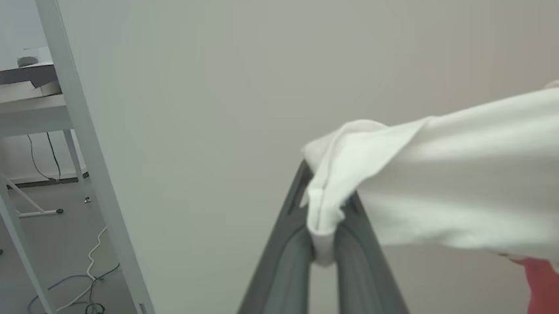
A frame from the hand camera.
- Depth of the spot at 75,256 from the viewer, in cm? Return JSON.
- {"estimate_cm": 158.4}
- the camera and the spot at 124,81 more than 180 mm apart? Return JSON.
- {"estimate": true}
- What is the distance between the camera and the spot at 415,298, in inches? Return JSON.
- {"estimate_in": 15.6}
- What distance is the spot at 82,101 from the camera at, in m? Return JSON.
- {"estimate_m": 0.371}
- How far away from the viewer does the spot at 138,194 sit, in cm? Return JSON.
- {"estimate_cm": 41.1}
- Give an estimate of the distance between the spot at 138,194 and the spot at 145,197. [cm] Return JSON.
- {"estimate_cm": 0.9}
